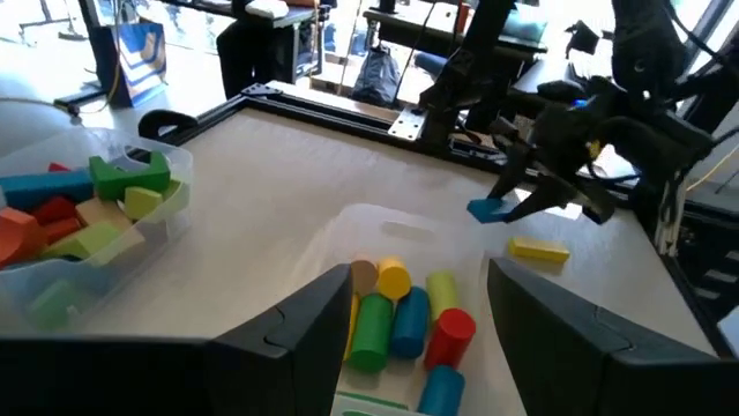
Estimate the red cylinder at pixel (453, 334)'s real width, not how big it looks in the image. Measure in centimeters. Leave out the unit.
=> 3
I need the actual distance from the red cylinder at pixel (453, 334) to the blue block at pixel (489, 209), not the on-screen one. Measure in centimeters. Leave out the unit.
=> 23
Who's closer to the camera, the blue block at pixel (489, 209) or the red cylinder at pixel (453, 334)?
=> red cylinder
how long the red cylinder at pixel (453, 334) in real life
Measure in centimeters. Leave out the unit.
=> 5
depth from camera for the yellow block at pixel (524, 247)
Measure in centimeters. Leave out the unit.
=> 47
